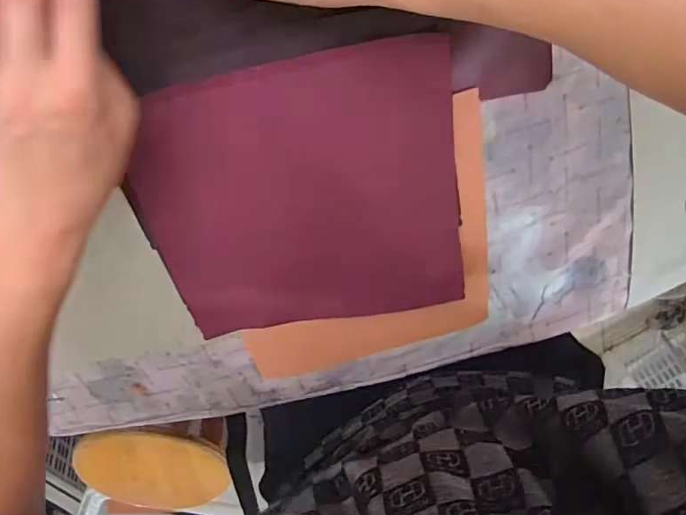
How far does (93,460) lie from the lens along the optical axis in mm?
827

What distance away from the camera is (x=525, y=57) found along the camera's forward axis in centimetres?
33.2

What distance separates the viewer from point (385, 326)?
0.567 metres

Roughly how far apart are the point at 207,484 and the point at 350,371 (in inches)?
22.02

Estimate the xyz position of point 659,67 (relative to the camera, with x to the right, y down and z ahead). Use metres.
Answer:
(0.141, -0.076, 0.195)

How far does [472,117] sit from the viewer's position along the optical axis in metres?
0.358

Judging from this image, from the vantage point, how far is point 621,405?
0.234 meters

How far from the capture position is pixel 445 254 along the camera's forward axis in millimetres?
405

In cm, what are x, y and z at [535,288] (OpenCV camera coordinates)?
(17.8, 3.1, 47.6)

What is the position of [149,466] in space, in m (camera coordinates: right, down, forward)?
(-0.311, 0.359, 0.816)

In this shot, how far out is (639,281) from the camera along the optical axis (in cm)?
51.2

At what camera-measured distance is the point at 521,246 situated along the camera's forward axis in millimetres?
444

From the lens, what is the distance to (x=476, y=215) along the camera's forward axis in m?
0.414
